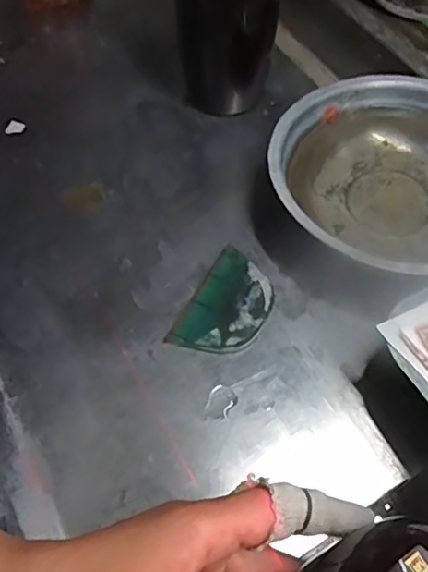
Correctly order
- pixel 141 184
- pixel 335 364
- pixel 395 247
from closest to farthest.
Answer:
pixel 335 364 < pixel 395 247 < pixel 141 184

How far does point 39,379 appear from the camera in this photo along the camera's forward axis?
398 millimetres

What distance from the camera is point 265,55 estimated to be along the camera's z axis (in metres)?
0.542

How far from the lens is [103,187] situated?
50.3cm

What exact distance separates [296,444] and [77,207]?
27.2cm

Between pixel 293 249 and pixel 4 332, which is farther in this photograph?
pixel 293 249

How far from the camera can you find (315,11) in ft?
2.053

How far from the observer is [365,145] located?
50.3cm

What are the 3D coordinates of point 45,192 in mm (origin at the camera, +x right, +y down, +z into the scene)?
(-143, -79, 480)

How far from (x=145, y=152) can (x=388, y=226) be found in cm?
23.0

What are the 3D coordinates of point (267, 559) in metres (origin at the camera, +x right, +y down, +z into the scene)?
(0.025, 0.127, 0.254)

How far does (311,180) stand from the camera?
1.584 ft

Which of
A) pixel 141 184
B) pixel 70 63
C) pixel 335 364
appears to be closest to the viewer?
pixel 335 364

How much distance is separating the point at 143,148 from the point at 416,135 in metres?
0.247

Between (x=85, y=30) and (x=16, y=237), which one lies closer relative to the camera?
(x=16, y=237)

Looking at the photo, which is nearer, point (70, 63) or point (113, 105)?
point (113, 105)

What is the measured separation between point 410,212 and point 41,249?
1.013 ft

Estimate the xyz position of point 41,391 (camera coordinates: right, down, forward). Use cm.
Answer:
(-12.2, 7.4, 39.3)

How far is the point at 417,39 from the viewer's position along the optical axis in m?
0.586

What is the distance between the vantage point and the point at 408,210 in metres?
0.471

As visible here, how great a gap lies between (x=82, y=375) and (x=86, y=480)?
2.96 inches

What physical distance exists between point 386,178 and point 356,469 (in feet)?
0.843

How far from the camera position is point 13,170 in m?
0.494
